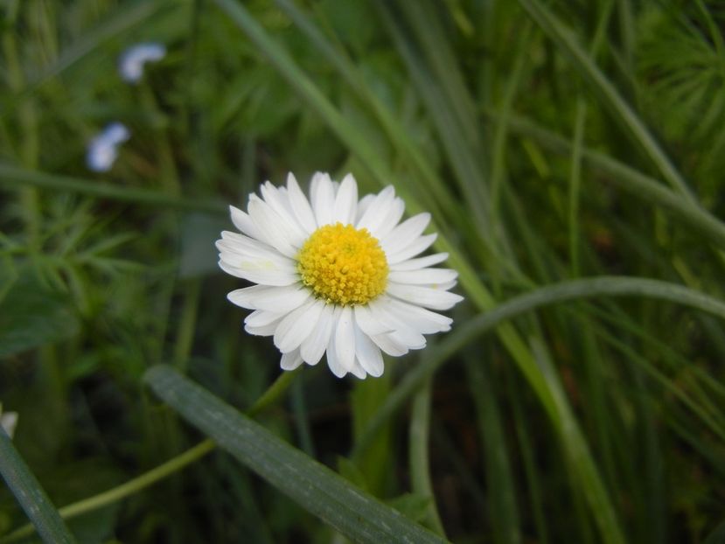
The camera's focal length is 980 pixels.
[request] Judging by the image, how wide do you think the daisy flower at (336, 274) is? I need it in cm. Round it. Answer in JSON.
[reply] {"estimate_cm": 2}
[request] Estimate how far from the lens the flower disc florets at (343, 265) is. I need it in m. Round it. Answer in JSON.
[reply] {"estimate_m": 0.08}
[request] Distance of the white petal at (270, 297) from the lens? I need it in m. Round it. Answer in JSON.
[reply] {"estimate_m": 0.08}
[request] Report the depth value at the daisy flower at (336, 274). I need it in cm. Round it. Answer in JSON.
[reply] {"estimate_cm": 8}
